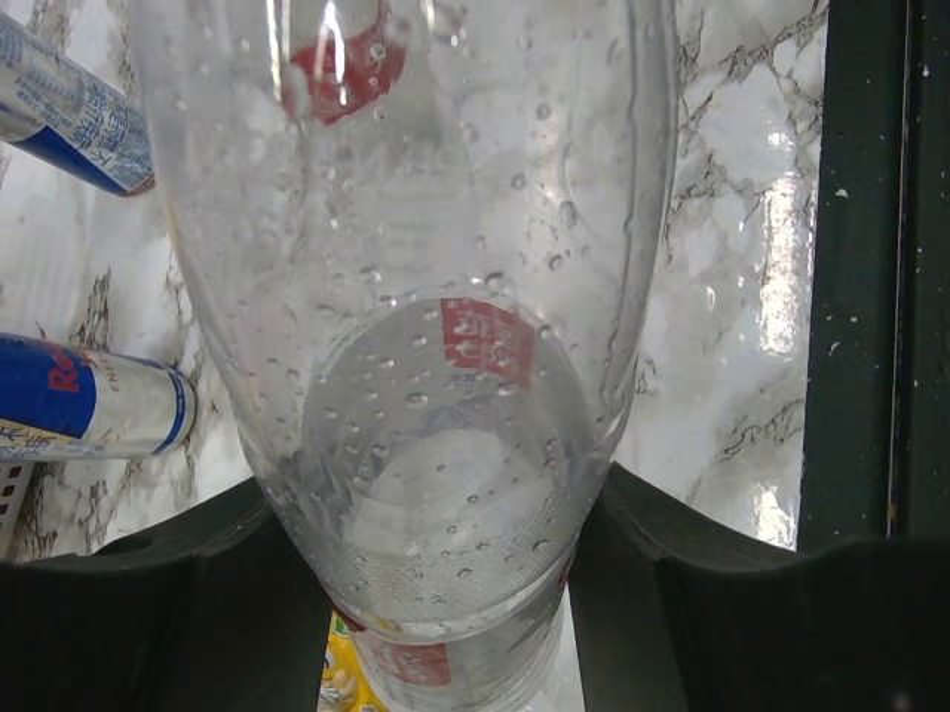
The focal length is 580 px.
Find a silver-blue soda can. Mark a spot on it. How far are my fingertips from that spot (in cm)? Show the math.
Where the fingertips would meet: at (454, 436), depth ~ 14.9 cm
Silver-blue soda can: at (61, 114), depth ~ 27.9 cm
Forward = object depth - fingertip depth = 27.9 - 14.9 = 13.0 cm
Right of the fingertips ~ -19.6 cm
Down from the fingertips ~ -13.9 cm
Distance = sqrt(forward**2 + right**2 + down**2) = sqrt(13.0**2 + (-19.6)**2 + (-13.9)**2) = 27.3 cm
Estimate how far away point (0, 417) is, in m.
0.213
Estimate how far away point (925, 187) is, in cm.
24.7
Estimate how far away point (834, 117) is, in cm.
26.1
